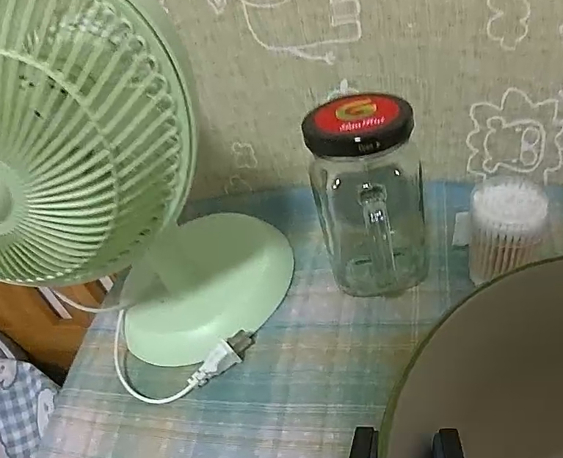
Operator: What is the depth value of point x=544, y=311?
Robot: 12.0 centimeters.
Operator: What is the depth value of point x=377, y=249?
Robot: 30.3 centimeters.
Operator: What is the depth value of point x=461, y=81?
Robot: 35.1 centimeters.
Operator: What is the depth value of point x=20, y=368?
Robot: 72.7 centimeters.
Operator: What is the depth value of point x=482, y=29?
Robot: 31.7 centimeters.
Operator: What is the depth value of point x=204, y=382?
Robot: 32.3 centimeters.
